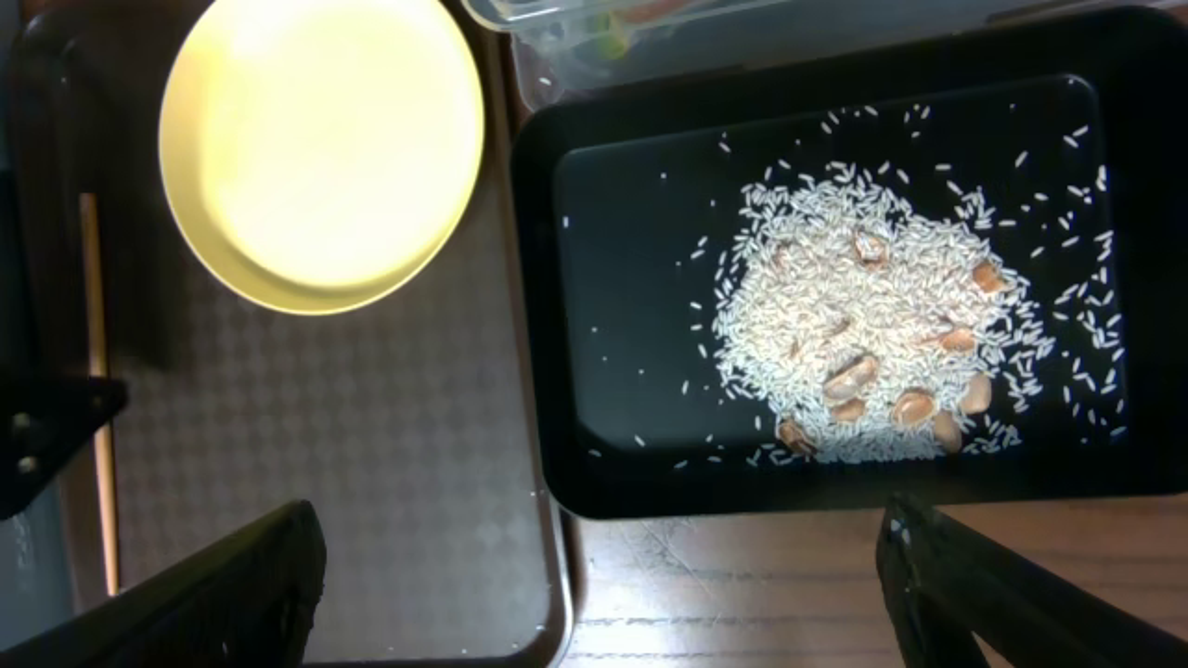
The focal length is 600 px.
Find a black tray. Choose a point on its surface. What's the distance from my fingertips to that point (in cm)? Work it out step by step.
Where the fingertips would meet: at (587, 552), depth ≈ 9.5 cm
Black tray: at (600, 147), depth ≈ 29.9 cm
Forward = object depth - fingertip depth = 29.9 - 9.5 = 20.4 cm
Right of the fingertips ≈ 0.6 cm
Down from the fingertips ≈ -12.6 cm
Distance = sqrt(forward^2 + right^2 + down^2) = sqrt(20.4^2 + 0.6^2 + (-12.6)^2) = 24.0 cm
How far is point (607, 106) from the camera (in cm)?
27.3
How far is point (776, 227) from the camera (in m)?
0.284
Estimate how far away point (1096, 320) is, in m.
0.261
